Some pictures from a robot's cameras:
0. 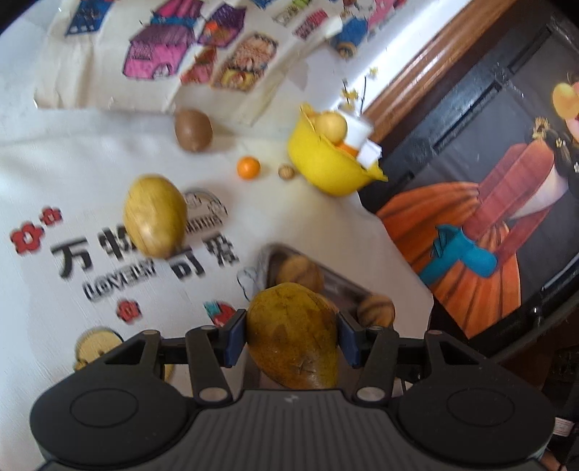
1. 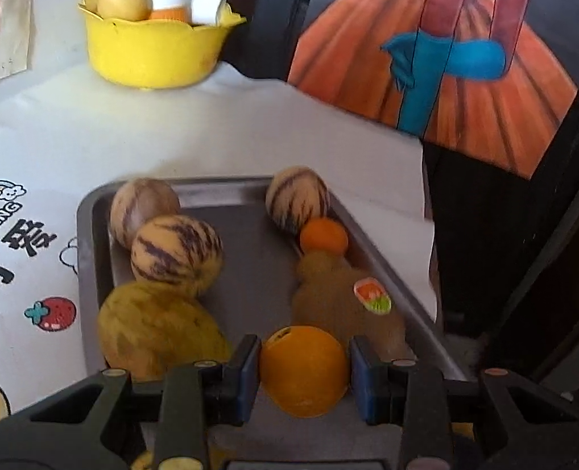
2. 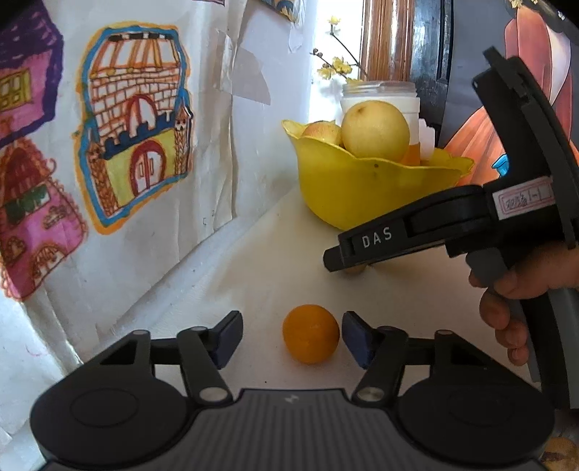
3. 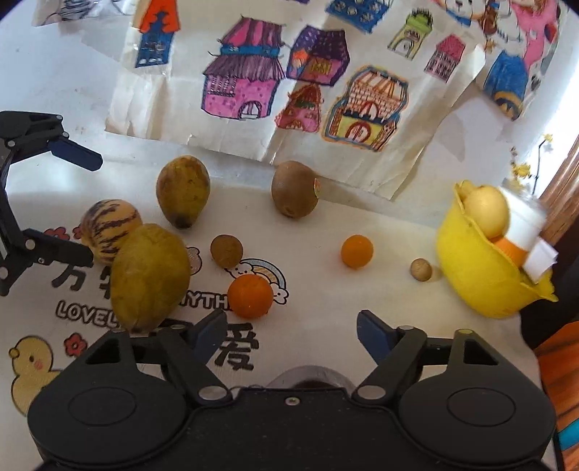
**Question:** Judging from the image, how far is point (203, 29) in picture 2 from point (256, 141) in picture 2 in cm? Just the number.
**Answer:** 13.3

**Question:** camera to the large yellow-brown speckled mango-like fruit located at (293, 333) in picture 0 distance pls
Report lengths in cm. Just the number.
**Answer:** 12.2

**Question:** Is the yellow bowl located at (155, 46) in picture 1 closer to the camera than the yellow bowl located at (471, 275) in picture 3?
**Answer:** No.

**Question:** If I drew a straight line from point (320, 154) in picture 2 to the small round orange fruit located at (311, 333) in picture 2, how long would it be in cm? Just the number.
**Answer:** 15.4

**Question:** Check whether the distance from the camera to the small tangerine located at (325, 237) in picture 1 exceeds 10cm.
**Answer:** Yes.

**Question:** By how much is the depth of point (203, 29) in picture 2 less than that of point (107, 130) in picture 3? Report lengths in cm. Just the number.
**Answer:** 8.6

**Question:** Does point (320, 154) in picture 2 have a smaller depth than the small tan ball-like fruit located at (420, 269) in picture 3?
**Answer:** Yes.

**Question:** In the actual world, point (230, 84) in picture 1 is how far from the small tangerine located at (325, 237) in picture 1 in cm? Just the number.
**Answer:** 36.1

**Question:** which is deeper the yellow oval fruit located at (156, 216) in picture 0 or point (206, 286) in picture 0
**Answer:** point (206, 286) in picture 0

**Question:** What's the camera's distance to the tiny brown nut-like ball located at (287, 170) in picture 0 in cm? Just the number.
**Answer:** 43.8

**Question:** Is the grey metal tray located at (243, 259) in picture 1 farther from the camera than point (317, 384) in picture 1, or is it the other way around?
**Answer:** grey metal tray located at (243, 259) in picture 1

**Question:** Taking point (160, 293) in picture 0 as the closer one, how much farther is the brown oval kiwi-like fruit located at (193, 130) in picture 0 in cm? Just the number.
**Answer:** 11.2

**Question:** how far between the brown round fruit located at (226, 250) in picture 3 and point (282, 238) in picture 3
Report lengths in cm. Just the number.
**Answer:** 7.6

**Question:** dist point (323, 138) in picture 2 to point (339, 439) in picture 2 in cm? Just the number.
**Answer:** 23.0

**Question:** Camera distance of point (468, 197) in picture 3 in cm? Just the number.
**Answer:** 25.3

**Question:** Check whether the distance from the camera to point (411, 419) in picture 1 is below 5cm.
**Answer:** No.

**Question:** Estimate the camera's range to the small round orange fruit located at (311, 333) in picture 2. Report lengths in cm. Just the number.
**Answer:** 14.5

